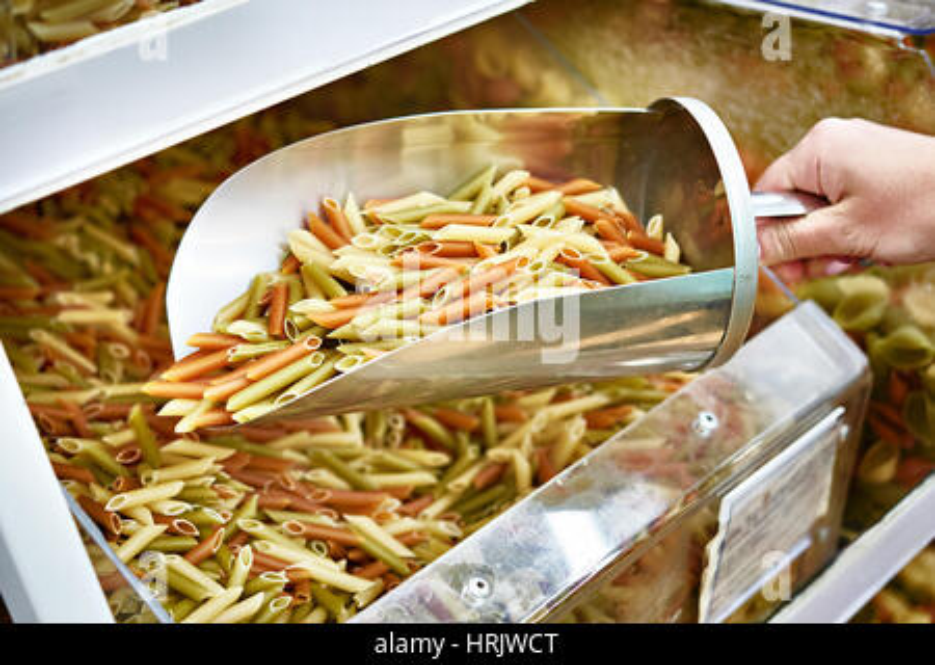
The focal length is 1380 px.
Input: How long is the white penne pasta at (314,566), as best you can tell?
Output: 5.8 cm.
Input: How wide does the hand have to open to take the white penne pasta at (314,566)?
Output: 1.0 cm.
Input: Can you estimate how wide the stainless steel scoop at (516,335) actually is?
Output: 12.9 cm.
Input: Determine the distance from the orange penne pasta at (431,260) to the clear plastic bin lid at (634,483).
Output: 16.2 cm.
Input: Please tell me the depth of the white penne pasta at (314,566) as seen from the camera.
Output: 65.9 cm.
